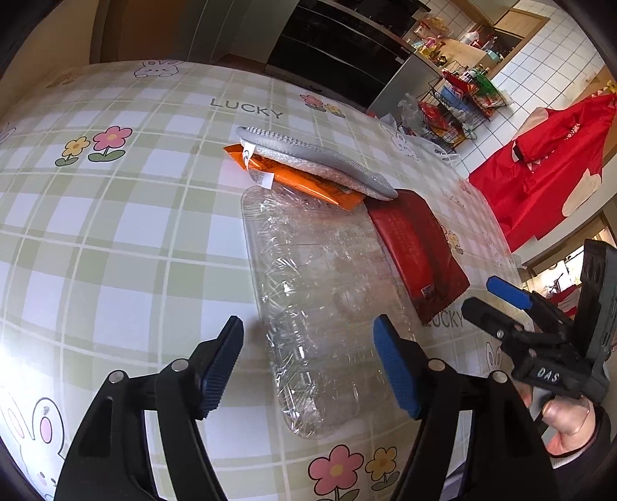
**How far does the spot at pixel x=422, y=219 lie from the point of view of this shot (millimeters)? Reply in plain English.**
The spot at pixel x=422, y=219 appears at a camera distance of 220 mm.

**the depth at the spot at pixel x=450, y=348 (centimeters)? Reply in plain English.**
The distance between the lens and the spot at pixel x=450, y=348 is 20.1 cm.

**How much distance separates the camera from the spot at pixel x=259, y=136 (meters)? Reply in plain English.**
The range from the camera to the spot at pixel x=259, y=136 is 0.129 m.

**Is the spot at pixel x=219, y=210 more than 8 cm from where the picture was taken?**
yes

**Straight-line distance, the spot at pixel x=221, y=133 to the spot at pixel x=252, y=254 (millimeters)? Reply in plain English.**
The straight-line distance between the spot at pixel x=221, y=133 and the spot at pixel x=252, y=254 is 135 mm.

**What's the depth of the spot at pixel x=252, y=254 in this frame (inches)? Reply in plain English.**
The spot at pixel x=252, y=254 sits 6.1 in from the camera.

